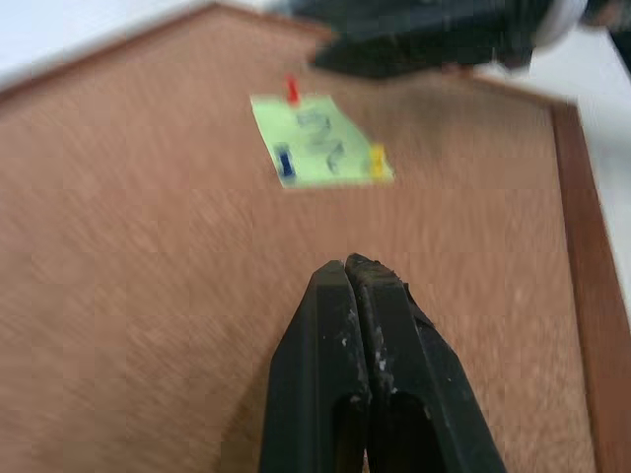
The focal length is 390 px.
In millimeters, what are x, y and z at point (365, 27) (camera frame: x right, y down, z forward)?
(20, -86, 157)

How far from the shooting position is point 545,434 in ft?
0.348

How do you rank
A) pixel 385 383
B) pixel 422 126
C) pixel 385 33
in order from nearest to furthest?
pixel 385 383 < pixel 385 33 < pixel 422 126

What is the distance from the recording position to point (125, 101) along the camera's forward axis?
0.197 m

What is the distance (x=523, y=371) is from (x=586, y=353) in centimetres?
2.6

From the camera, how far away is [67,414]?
9.4cm

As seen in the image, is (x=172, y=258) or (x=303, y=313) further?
(x=172, y=258)

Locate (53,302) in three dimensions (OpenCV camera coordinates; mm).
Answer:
(-77, 19, 114)

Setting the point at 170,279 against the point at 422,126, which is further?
the point at 422,126

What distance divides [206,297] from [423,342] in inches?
3.00

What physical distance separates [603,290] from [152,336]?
16.1 centimetres

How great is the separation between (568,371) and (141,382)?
127mm

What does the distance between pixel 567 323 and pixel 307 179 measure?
11.3 centimetres

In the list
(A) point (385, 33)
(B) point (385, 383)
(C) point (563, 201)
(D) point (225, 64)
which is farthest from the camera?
(D) point (225, 64)

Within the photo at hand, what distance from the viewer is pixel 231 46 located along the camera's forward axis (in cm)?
26.6

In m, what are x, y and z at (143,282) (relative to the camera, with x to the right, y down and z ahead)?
(-0.055, 0.014, 0.123)

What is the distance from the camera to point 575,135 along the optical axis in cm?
23.5

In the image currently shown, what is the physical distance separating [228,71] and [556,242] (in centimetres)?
20.2

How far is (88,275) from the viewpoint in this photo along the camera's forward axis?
12.2 cm

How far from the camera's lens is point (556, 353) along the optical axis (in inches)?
4.93

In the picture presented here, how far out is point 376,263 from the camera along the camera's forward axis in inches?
3.60

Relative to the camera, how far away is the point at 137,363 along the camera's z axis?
10.5 centimetres

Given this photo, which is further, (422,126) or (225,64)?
(225,64)
